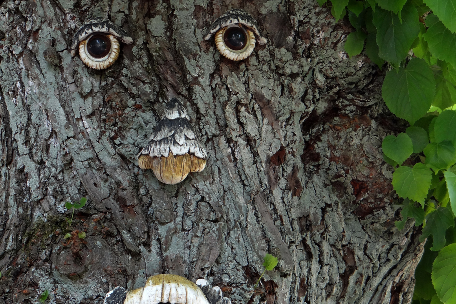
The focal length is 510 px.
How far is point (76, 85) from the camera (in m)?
0.708
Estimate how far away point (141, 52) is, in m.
0.711
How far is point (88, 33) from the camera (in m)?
0.681
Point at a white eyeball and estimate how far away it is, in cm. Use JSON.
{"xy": [99, 43], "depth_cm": 69.2}
